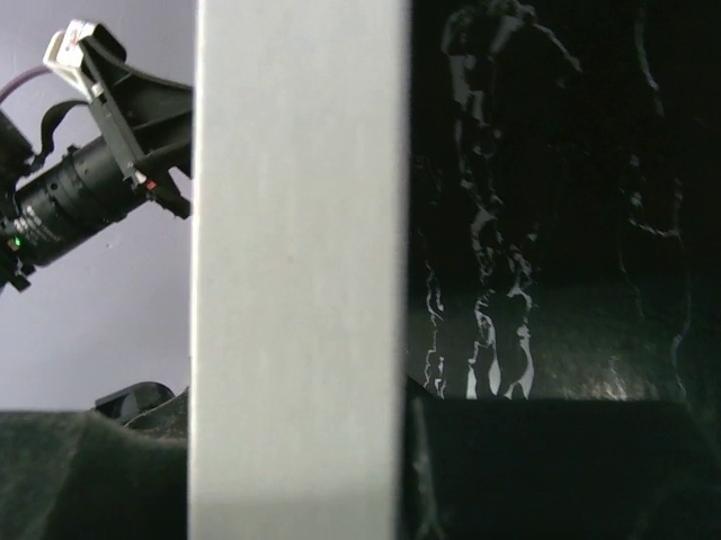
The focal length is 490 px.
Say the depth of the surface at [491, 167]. About 224 mm
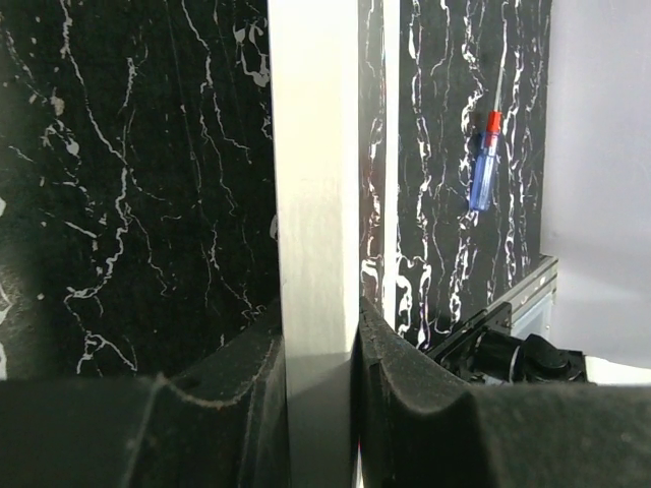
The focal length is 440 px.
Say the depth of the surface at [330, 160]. About 91 mm
